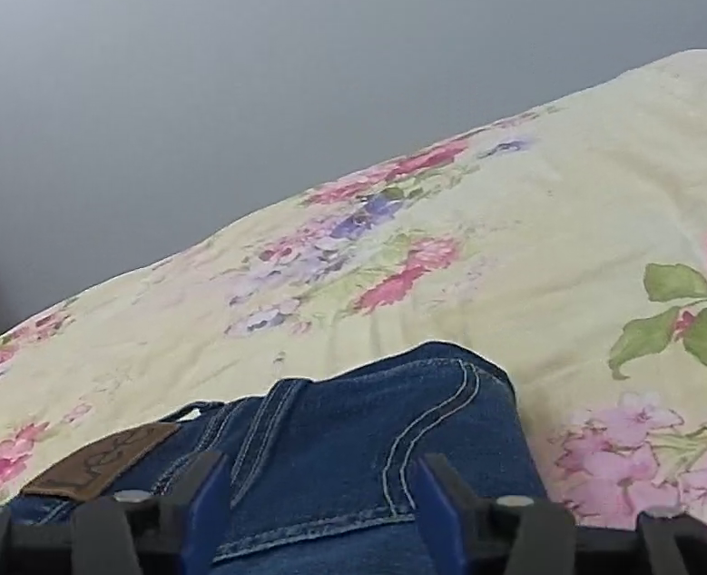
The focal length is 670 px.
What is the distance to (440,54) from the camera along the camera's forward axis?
6.644 ft

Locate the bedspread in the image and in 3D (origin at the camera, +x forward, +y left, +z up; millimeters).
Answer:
(605, 203), at (568, -222, 74)

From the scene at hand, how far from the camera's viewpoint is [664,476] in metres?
0.264

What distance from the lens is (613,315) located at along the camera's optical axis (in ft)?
1.310

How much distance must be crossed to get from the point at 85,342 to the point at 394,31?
1484mm

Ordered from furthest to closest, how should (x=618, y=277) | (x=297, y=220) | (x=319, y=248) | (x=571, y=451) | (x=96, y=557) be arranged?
(x=297, y=220)
(x=319, y=248)
(x=618, y=277)
(x=571, y=451)
(x=96, y=557)

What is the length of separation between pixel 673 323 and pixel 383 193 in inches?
24.78

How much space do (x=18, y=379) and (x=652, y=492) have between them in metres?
0.897

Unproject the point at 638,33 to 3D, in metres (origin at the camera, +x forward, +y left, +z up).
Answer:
(1.965, -0.929, 0.825)

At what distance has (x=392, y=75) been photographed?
2.055 m

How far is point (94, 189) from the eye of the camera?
7.404 ft

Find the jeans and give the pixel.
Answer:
(360, 423)

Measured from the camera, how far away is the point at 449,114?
207.8 cm

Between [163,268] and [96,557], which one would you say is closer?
[96,557]

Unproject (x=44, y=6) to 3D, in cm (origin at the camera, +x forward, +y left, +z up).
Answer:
(207.4, 107.6, 99.7)

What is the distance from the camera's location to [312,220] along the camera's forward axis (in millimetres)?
1011

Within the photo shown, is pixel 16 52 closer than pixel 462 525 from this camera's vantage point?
No

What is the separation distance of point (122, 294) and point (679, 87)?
3.057ft

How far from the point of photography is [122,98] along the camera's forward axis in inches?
84.61
